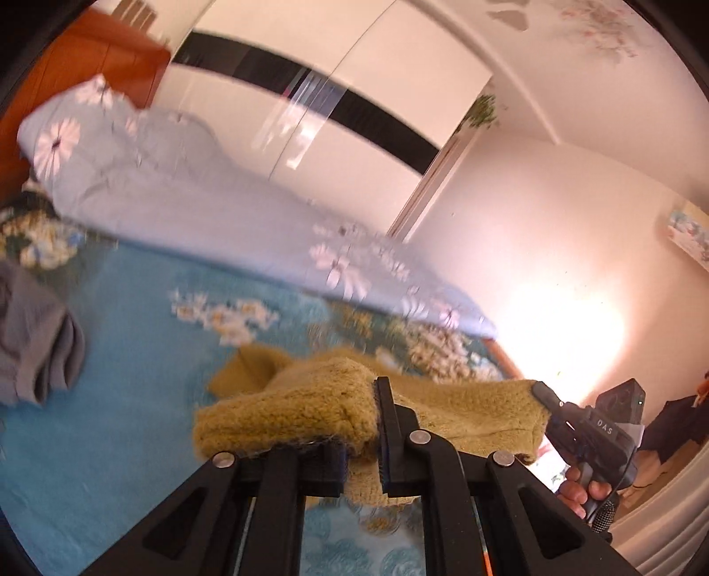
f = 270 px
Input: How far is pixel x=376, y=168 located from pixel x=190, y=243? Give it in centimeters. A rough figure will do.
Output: About 151 centimeters.
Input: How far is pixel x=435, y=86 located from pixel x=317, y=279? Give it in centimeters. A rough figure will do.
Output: About 176 centimeters.
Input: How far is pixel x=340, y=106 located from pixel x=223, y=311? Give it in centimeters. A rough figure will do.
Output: About 157 centimeters.
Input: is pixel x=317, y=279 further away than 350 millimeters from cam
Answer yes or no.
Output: Yes.
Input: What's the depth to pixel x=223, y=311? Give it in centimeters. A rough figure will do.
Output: About 45 centimeters.
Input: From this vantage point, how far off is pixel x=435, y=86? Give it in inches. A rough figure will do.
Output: About 53 inches.
